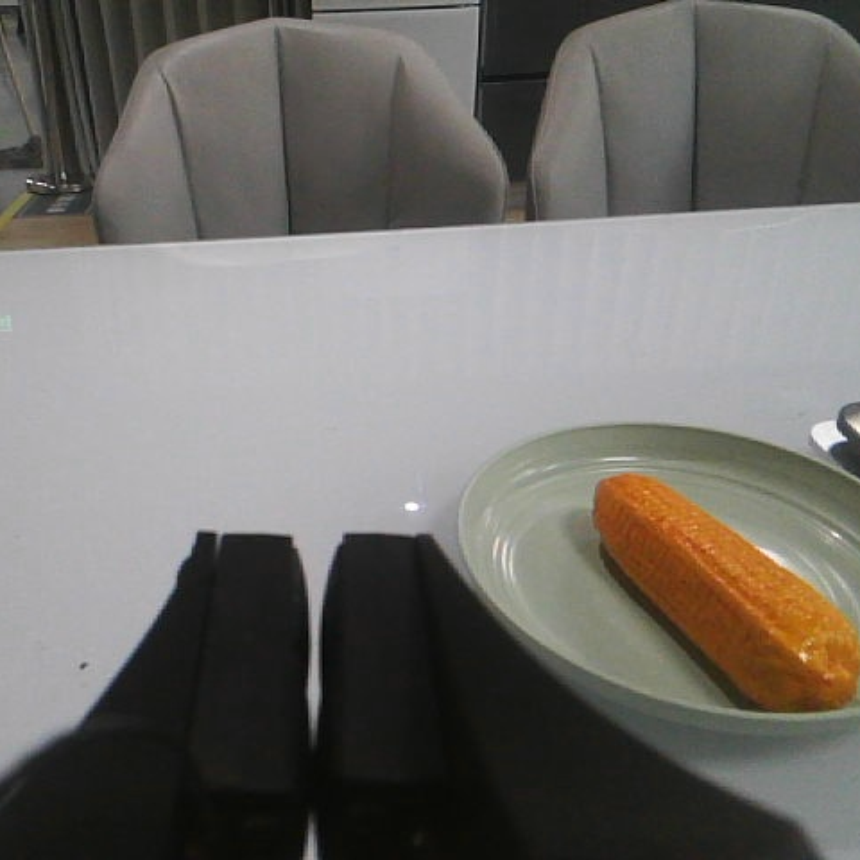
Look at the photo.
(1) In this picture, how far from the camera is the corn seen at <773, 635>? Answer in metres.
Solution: 0.307 metres
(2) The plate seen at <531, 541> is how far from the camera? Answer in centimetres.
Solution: 40.7 centimetres
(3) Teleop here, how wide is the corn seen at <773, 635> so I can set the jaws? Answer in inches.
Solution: 1.7 inches
